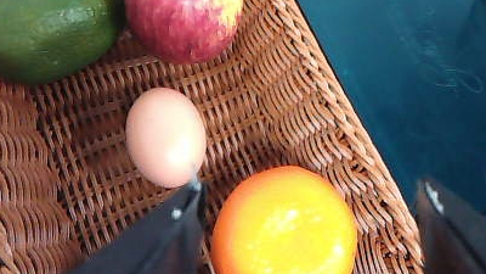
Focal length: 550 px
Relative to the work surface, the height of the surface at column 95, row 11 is six centimetres.
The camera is thirty-five centimetres above the work surface.
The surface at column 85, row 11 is six centimetres above the work surface.
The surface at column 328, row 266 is seven centimetres above the work surface.
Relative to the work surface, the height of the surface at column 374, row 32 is zero centimetres.
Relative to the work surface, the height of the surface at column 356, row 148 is six centimetres.
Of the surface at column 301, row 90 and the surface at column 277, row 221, the surface at column 277, row 221 is higher.
